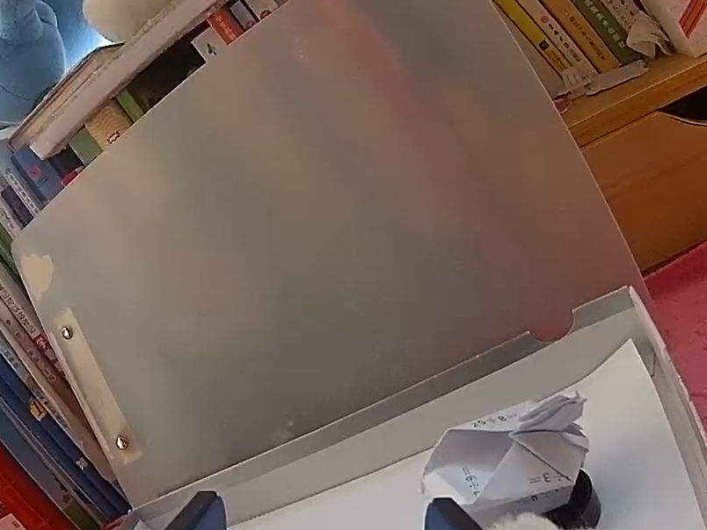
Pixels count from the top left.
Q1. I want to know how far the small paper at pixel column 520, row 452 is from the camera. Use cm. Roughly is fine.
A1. Estimated at 19 cm.

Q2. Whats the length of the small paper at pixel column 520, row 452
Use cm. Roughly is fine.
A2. Looks like 5 cm.

